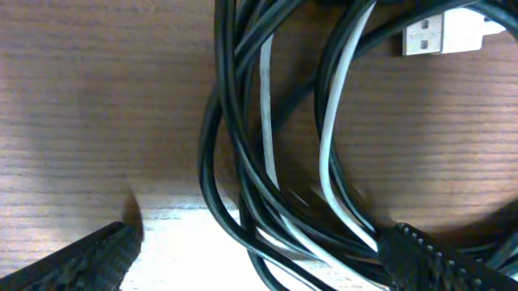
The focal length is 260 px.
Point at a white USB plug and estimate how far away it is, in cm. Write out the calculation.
Position in the image: (450, 32)
Edges: (403, 35), (501, 25)
Size in pixels = √((501 - 403)² + (35 - 25)²) = 99 px
Actual size ≈ 3.3 cm
Depth = focal length · actual size / size in pixels = 260 · 3.3 / 99 = 8.7 cm
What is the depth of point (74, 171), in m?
0.089
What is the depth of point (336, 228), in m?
0.102
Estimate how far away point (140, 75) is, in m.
0.083
